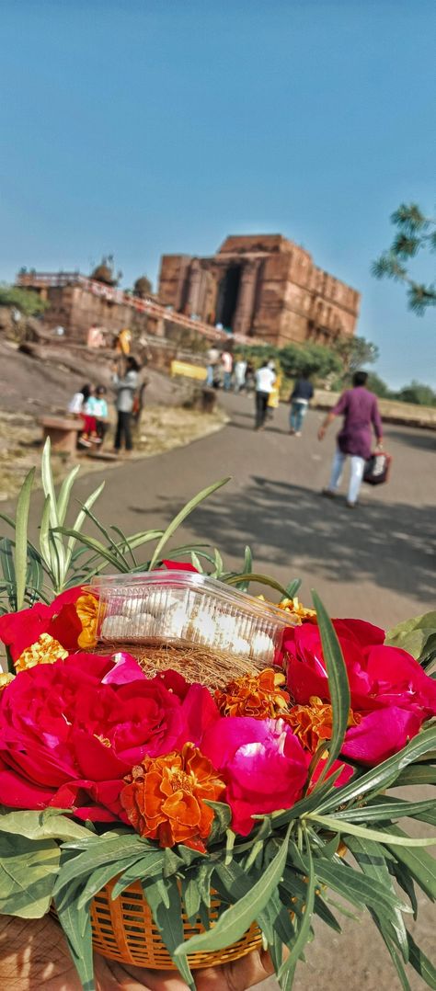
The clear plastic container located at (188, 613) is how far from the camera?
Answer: 712 mm, roughly.
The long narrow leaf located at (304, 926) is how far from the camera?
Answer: 547 mm, roughly.
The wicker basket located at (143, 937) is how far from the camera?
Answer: 616 mm, roughly.
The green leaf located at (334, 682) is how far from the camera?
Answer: 579 mm, roughly.
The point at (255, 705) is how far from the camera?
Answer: 658 mm, roughly.
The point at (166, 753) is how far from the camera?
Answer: 620 mm, roughly.
